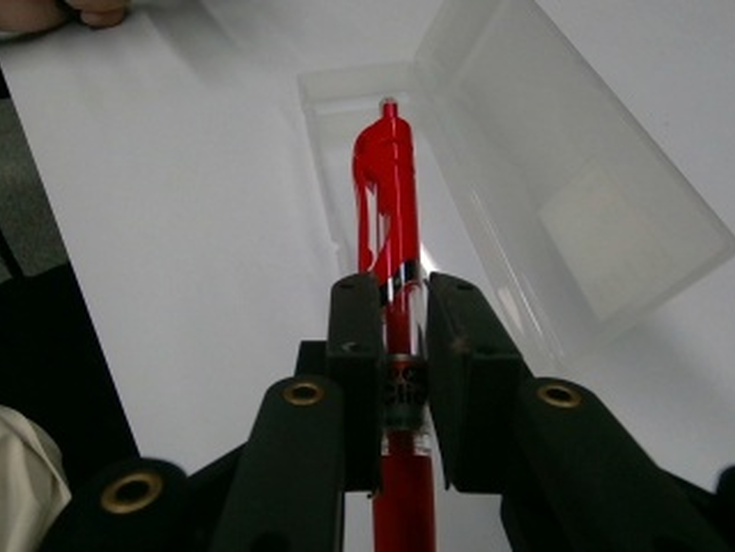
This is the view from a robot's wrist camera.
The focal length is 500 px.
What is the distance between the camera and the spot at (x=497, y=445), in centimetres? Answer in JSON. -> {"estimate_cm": 7.4}
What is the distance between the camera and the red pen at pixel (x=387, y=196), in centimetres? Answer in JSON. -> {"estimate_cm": 11.8}
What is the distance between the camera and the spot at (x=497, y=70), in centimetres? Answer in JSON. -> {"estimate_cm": 24.3}
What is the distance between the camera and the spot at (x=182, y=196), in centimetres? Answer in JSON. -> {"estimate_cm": 26.5}
